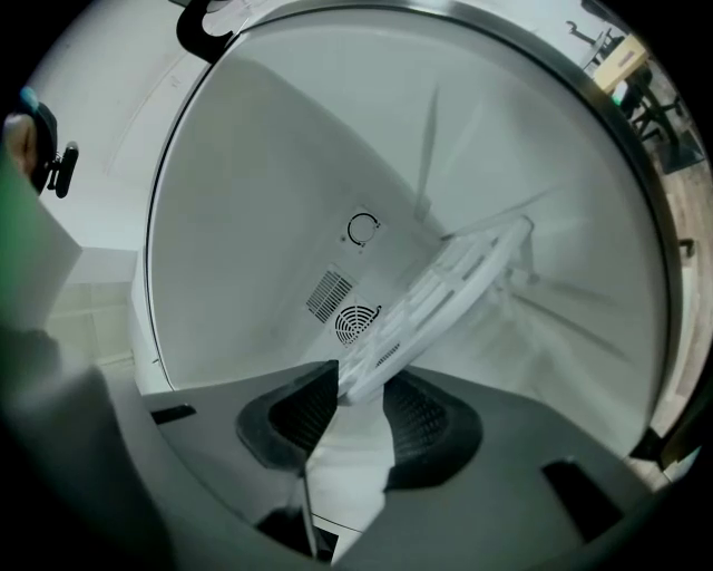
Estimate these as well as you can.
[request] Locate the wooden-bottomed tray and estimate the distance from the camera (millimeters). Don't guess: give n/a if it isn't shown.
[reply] n/a
[request] how far between the point at column 388, row 137 and the point at column 338, row 290
Measure in millimeters.
[reply] 214
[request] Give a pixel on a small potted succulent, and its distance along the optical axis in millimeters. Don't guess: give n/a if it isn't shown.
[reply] n/a
[request] Find the round fan grille. Give the pixel, then the depth in millimeters. Don't guess: give n/a if it isn't shown.
[reply] column 353, row 326, 256 mm
